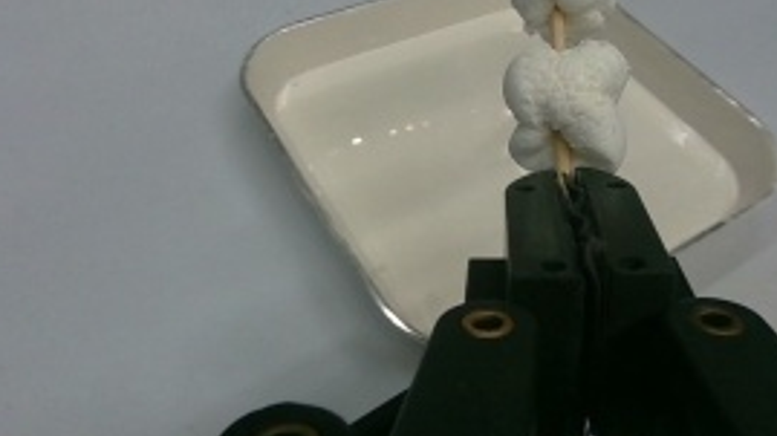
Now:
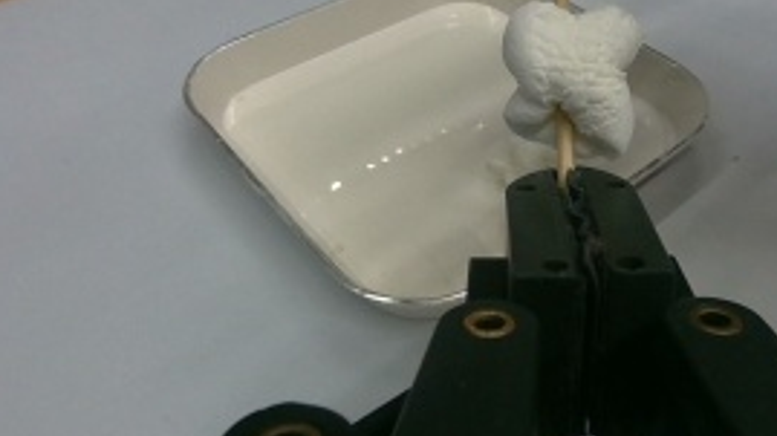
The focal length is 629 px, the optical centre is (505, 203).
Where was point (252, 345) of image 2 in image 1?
[281, 359]
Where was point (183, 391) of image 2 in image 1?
[207, 400]
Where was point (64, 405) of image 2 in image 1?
[86, 397]
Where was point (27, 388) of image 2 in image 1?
[51, 372]
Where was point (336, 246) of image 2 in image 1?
[377, 263]
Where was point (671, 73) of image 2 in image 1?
[745, 125]
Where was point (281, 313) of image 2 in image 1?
[314, 329]
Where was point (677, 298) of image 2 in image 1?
on the gripper
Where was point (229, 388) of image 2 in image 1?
[254, 404]
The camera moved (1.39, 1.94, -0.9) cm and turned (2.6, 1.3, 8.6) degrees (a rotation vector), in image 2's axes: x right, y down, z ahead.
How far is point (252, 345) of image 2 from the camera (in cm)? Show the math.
Match in image 1: (281, 359)
Lens distortion: small
Without the rotation = (281, 359) rotated by (-2.6, -1.3, -8.6) degrees = (290, 425)
Disparity in y = 425 - 345 = 80 px
Pixels from centre = 425 - 203 = 222 px
Depth = (focal length × move down - pixels from centre × move ahead) / disparity = (629 × 1.94 - 222 × (-0.9)) / 80 = (1220.26 - (-199.8)) / 80 = 1420.06 / 80 = 17.8 cm
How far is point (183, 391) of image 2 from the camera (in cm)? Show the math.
Match in image 1: (207, 400)
Lens distortion: small
Without the rotation = (207, 400) rotated by (-2.6, -1.3, -8.6) degrees = (220, 479)
Disparity in y = 479 - 391 = 88 px
Pixels from centre = 479 - 203 = 276 px
Depth = (focal length × move down - pixels from centre × move ahead) / disparity = (629 × 1.94 - 276 × (-0.9)) / 88 = (1220.26 - (-248.4)) / 88 = 1468.66 / 88 = 16.7 cm
